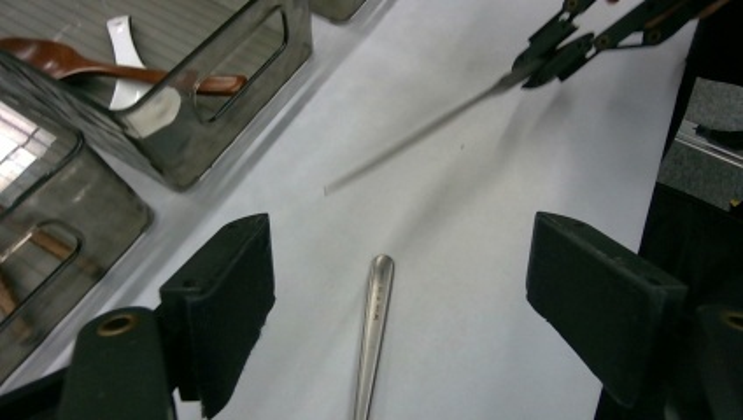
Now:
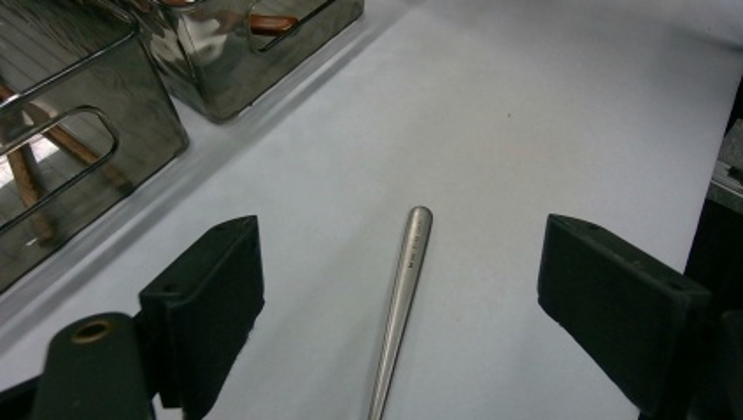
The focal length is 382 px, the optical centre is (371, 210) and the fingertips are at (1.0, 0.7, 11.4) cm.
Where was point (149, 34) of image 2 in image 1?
[97, 139]
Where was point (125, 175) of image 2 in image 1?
[95, 262]
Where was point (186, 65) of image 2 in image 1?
[139, 152]
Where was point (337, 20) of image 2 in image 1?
[287, 64]
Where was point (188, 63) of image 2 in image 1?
[141, 150]
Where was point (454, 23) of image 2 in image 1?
[403, 53]
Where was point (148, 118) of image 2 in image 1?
[108, 210]
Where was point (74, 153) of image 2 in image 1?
[49, 249]
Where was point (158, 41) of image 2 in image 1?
[107, 141]
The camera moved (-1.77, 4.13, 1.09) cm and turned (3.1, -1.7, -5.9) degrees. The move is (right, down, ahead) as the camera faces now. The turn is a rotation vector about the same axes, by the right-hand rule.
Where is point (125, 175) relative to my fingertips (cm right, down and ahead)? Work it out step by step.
Match in image 1: (95, 262)
Lens distortion: small
With the camera's turn undone = (95, 262) rotated by (-3.1, 1.7, 5.9) degrees = (105, 254)
Shift in y = 254 - 175 = 79 px
Pixels from centre = 254 - 210 = 44 px
Depth = (focal length * move down - pixels from centre * move ahead) / shift = (382 * 4.13 - 44 * 1.09) / 79 = (1577.66 - 47.96) / 79 = 1529.7 / 79 = 19.4 cm
Right of the camera = (x - centre x) * depth / focal length = (125 - 371) * 19.4 / 382 = -12.5 cm
Down from the camera = (y - centre y) * depth / focal length = (175 - 210) * 19.4 / 382 = -1.8 cm
Offset = (right, down, depth) - fingertips = (-12.5, -1.8, 19.4) - (1.0, 0.7, 11.4) = (-13.5, -2.5, 8.0) cm
Between the fingers? no
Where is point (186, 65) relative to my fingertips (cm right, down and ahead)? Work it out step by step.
Match in image 1: (139, 152)
Lens distortion: small
With the camera's turn undone = (139, 152) rotated by (-3.1, 1.7, 5.9) degrees = (162, 151)
Shift in y = 151 - 65 = 86 px
Pixels from centre = 151 - 210 = -59 px
Depth = (focal length * move down - pixels from centre * move ahead) / shift = (382 * 4.13 - (-59) * 1.09) / 86 = (1577.66 - (-64.31)) / 86 = 1641.97 / 86 = 19.1 cm
Right of the camera = (x - centre x) * depth / focal length = (186 - 371) * 19.1 / 382 = -9.3 cm
Down from the camera = (y - centre y) * depth / focal length = (65 - 210) * 19.1 / 382 = -7.2 cm
Offset = (right, down, depth) - fingertips = (-9.3, -7.2, 19.1) - (1.0, 0.7, 11.4) = (-10.3, -7.9, 7.7) cm
Between the fingers? no
